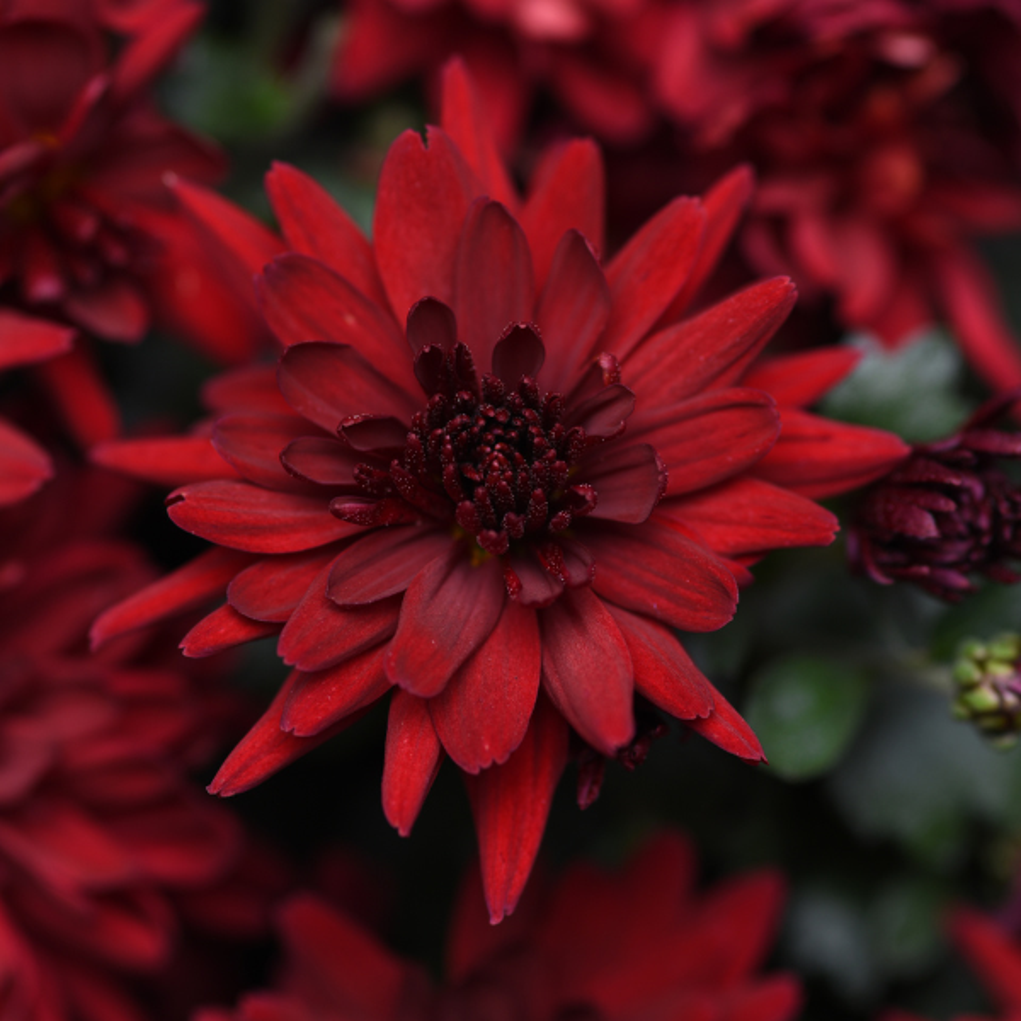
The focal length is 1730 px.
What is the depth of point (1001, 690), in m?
0.154
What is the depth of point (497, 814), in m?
0.135
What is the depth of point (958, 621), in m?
0.175
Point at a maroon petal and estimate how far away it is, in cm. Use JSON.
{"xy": [516, 809], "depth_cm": 13.5}
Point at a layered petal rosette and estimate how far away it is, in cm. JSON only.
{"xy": [496, 473], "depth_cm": 13.7}
